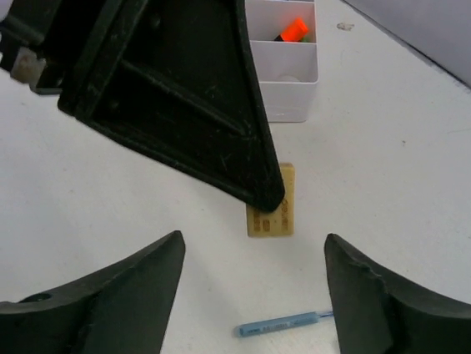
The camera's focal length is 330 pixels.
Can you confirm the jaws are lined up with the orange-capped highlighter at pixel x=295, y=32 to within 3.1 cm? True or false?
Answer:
false
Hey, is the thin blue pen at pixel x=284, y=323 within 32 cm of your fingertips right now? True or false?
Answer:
true
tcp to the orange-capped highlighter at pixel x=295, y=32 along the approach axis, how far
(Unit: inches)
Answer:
Counting only the direction the gripper points, the orange-capped highlighter at pixel x=295, y=32 is ahead of the jaw tips by 13.8 in.
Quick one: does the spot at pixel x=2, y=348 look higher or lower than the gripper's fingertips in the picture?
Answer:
The spot at pixel x=2, y=348 is lower in the picture.
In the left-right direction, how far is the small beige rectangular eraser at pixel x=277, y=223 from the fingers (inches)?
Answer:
The off-center distance of the small beige rectangular eraser at pixel x=277, y=223 from the gripper centerline is 0.4 in right.
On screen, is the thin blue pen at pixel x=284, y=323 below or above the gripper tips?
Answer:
In the camera image, the thin blue pen at pixel x=284, y=323 is below the gripper tips.
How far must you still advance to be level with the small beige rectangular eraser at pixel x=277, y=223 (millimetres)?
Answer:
The forward distance from the fingertips along the gripper's axis to the small beige rectangular eraser at pixel x=277, y=223 is 7 mm.
